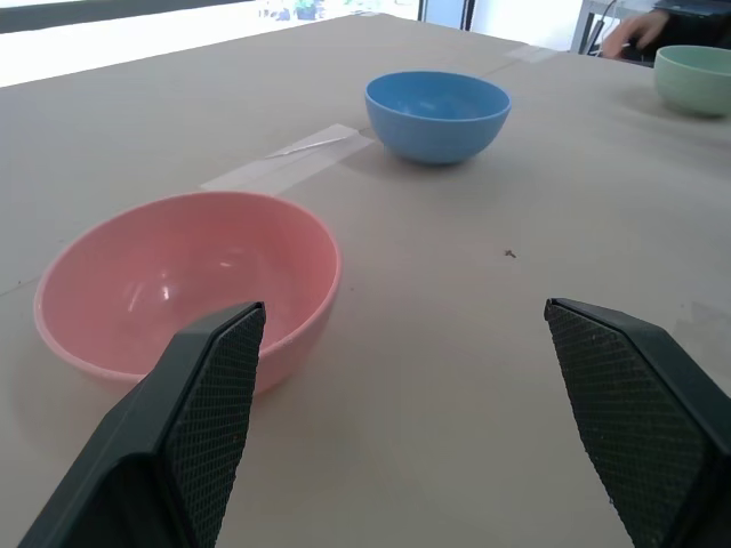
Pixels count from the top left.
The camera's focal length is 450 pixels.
[request] Estimate how far from the lens pixel (152,276) is. Report lengths in centimeters.
[reply] 25.3
[request] If I'm looking through this camera, how far away is pixel (378,293) (centimeters)?
[reply] 27.8
[request] Range to pixel (203,531) (centimeters)?
[reply] 6.7
[request] How far away from the viewer does pixel (120,409) sit (centimeters)?
[reply] 6.4
[request] How far away from the viewer does pixel (79,301) sit (centimeters)?
[reply] 21.4
[request] For pixel (656,309) and pixel (104,246), whose distance to the camera is larger?
[reply] pixel (656,309)
[request] Please compute the straight-line distance between pixel (203,531) and pixel (378,293). Report lengths in centimeters.
[reply] 21.5
